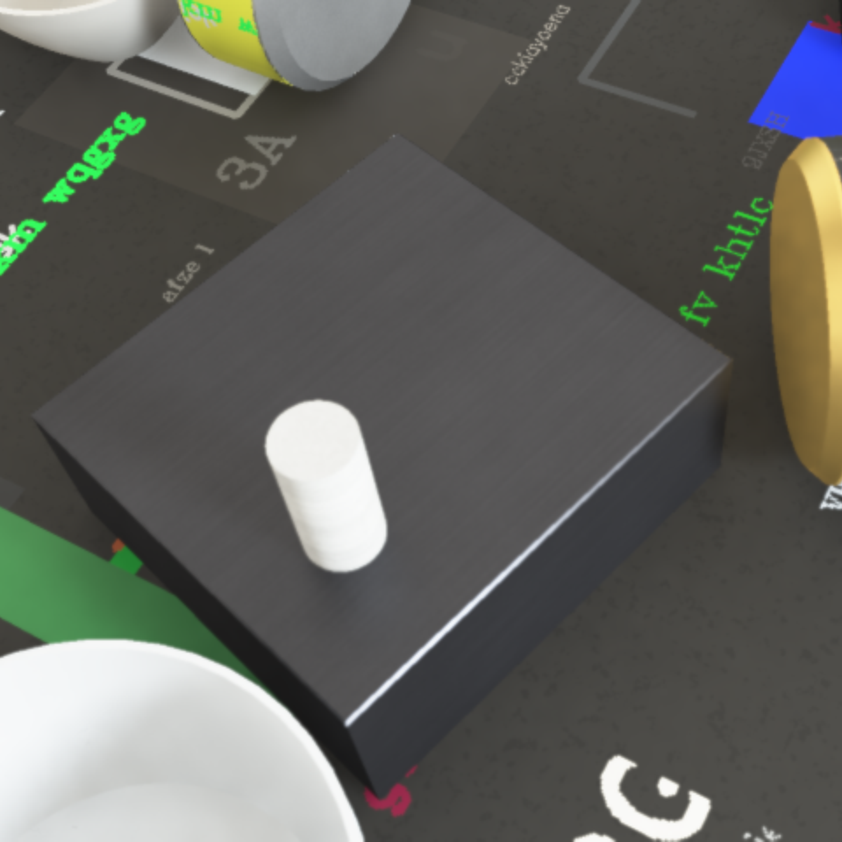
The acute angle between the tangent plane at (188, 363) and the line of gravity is 90 deg.
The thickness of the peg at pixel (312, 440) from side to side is 1.7 centimeters.
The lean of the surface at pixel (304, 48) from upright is 0 deg.
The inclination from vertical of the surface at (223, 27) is 3 deg.
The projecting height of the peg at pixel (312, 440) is 3.4 centimeters.
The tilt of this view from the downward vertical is 34 deg.
